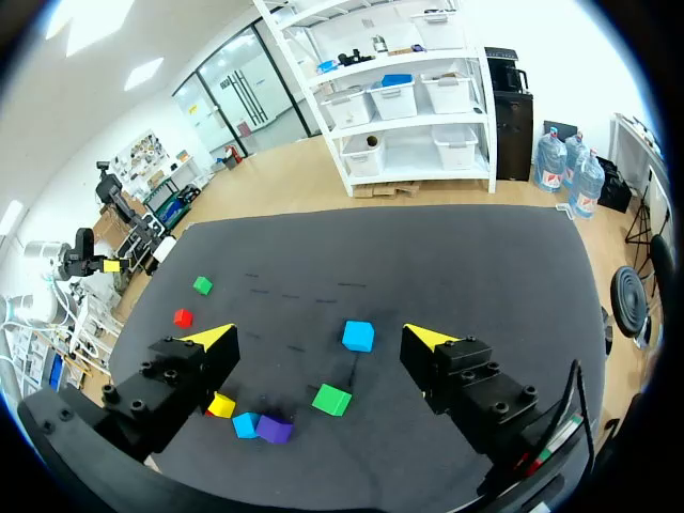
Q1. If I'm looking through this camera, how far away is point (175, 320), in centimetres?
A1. approx. 39.9 centimetres

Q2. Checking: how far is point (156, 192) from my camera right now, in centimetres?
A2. approx. 294.2 centimetres

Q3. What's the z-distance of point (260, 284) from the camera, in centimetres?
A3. approx. 41.9 centimetres

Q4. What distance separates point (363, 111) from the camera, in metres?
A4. approx. 1.223 metres

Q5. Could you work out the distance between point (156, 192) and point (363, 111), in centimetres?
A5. approx. 355.4 centimetres

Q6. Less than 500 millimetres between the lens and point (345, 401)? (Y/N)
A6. Y

